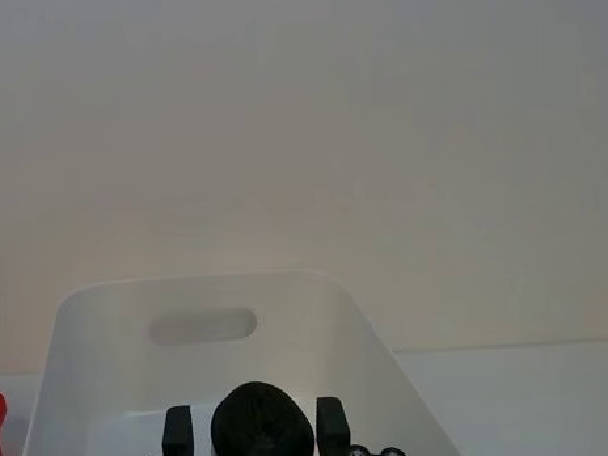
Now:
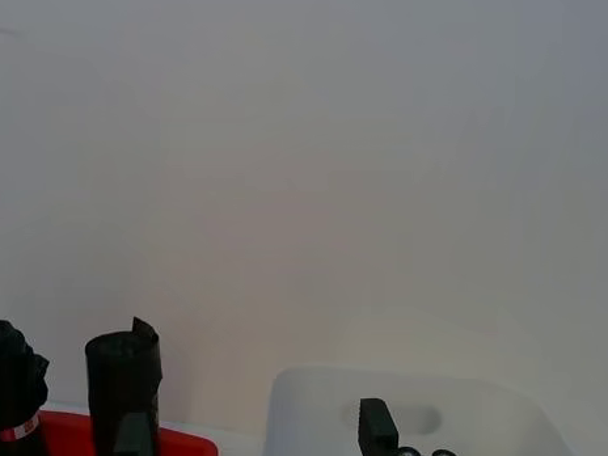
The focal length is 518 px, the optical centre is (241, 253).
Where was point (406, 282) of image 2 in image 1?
[204, 177]
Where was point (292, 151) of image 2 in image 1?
[43, 26]
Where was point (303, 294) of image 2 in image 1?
[91, 205]
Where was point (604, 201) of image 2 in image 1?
[390, 68]
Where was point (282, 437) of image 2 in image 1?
[86, 369]
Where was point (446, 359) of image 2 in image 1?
[257, 257]
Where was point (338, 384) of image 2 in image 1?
[143, 300]
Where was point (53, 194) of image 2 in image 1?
out of view
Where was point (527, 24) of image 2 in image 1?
out of view
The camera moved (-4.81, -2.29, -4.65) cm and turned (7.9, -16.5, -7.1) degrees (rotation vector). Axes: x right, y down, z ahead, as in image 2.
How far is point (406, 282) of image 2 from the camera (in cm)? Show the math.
Same point in image 1: (204, 177)
Lens distortion: small
With the camera's turn undone = (204, 177) rotated by (-7.9, 16.5, 7.1) degrees = (360, 254)
Shift in x = 360 − 406 = -46 px
Pixels from centre = 360 − 241 = 119 px
Depth = (focal length × move right − pixels from centre × move ahead) ÷ shift = (518 × (-4.81) − 119 × (-4.65)) ÷ (-46) = (-2491.58 − (-553.35)) ÷ (-46) = -1938.23 ÷ (-46) = 42.1 cm
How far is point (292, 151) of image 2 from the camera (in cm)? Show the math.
Same point in image 1: (43, 26)
Lens distortion: small
With the camera's turn undone = (43, 26) rotated by (-7.9, 16.5, 7.1) degrees = (228, 105)
Shift in x = 228 − 292 = -64 px
Pixels from centre = 228 − 241 = -13 px
Depth = (focal length × move right − pixels from centre × move ahead) ÷ shift = (518 × (-4.81) − (-13) × (-4.65)) ÷ (-64) = (-2491.58 − 60.45) ÷ (-64) = -2552.03 ÷ (-64) = 39.9 cm
